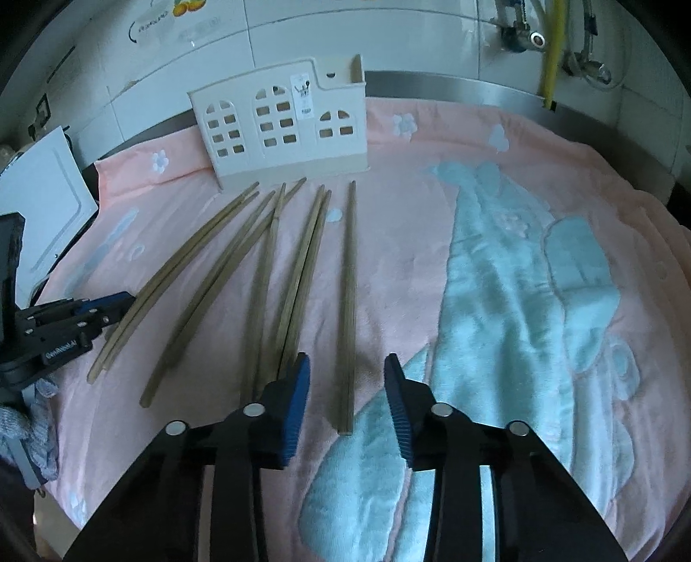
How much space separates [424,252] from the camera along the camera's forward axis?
0.190 meters

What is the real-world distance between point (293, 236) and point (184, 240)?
124 mm

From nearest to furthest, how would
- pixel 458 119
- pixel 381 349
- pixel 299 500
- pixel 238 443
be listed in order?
pixel 238 443 < pixel 299 500 < pixel 381 349 < pixel 458 119

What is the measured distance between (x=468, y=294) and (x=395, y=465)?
11.3 centimetres

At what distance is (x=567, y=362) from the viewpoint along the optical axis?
0.117 meters

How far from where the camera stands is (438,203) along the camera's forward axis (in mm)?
234

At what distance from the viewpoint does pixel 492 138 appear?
29.8cm

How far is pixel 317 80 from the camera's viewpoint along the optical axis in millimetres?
197

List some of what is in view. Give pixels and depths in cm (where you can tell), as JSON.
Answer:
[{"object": "yellow pipe", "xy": [551, 48]}, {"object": "holder", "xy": [281, 130], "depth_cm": 23.8}, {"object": "white board", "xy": [48, 203]}, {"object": "towel", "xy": [497, 260], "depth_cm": 17.7}]

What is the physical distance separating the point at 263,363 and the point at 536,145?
0.443 meters

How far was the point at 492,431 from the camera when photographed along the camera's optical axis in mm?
67

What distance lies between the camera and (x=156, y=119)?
318 millimetres

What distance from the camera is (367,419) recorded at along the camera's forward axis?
0.120 m

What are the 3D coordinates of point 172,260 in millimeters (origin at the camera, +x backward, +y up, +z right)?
(-216, 32, -165)

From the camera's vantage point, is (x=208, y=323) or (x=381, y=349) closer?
(x=381, y=349)

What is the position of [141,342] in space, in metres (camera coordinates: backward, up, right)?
(-0.158, -0.037, -0.157)

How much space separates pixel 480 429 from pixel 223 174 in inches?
13.37
